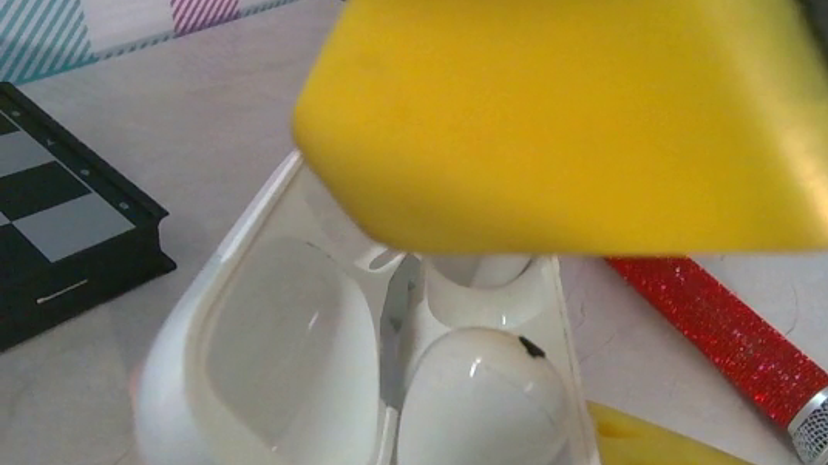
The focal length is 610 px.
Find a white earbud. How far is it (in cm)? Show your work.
Position in the image: (482, 425)
Edge pixels: (399, 438), (566, 438)
Size in pixels = 566 - 399 = 167 px
True size ≈ 1.7 cm
Depth = focal length * true size / size in pixels = 610 * 1.7 / 167 = 6.2 cm
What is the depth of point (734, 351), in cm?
34.4
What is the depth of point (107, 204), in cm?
32.4
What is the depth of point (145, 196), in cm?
33.2
